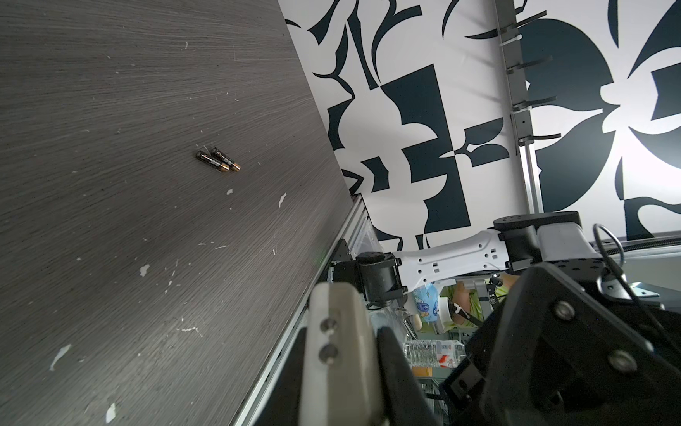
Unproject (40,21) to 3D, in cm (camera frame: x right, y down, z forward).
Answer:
(-25.6, -15.3, 21.5)

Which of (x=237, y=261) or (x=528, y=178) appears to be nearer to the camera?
(x=237, y=261)

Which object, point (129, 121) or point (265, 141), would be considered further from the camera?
point (265, 141)

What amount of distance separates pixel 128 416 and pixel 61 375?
6.4cm

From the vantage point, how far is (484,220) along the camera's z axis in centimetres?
72.6

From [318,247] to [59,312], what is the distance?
0.380 metres

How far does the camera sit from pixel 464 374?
18.4cm

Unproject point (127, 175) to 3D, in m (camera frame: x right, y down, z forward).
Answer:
(-0.209, -0.035, 0.256)

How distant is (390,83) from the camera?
0.640 m

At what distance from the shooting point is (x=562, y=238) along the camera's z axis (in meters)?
0.384

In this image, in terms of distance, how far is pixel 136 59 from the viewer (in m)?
0.279

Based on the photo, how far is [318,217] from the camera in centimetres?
56.7

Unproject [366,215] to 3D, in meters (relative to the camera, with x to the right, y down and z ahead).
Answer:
(0.085, 0.004, 0.828)

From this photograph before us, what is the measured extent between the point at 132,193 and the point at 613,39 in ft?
2.739

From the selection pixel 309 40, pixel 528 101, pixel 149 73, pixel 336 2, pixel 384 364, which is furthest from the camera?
pixel 309 40

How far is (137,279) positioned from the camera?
0.252m

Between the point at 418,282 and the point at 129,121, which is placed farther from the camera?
the point at 418,282

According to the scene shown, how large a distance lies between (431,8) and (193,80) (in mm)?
517

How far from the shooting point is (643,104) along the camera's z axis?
0.516 meters

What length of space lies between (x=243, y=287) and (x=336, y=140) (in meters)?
0.504

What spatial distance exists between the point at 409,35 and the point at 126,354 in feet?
2.306

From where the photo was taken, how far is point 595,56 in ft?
1.655

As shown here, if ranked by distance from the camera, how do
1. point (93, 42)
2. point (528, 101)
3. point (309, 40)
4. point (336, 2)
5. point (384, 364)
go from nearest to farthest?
point (384, 364), point (93, 42), point (528, 101), point (336, 2), point (309, 40)
